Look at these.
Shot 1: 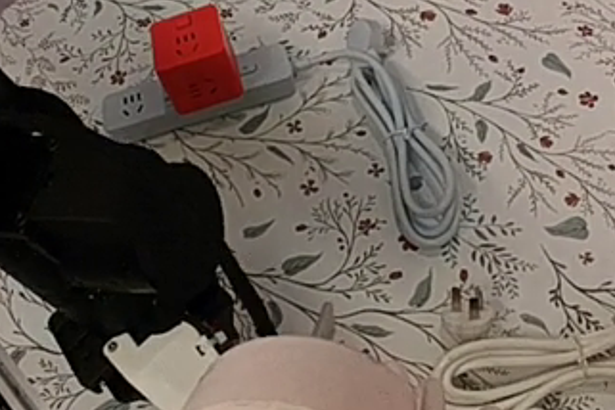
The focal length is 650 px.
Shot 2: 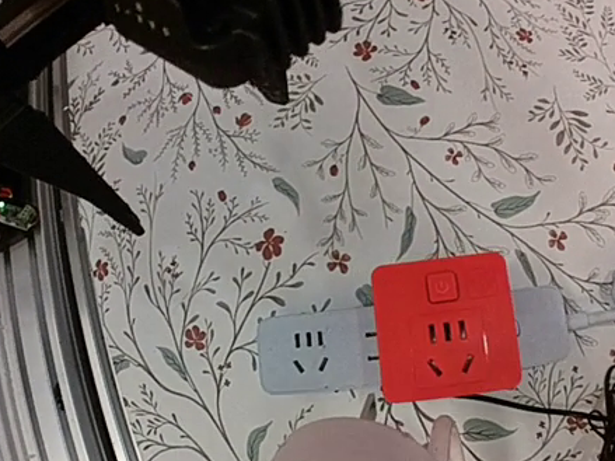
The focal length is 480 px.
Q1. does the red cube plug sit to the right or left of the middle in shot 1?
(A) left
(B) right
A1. (A) left

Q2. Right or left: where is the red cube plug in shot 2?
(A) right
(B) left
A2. (A) right

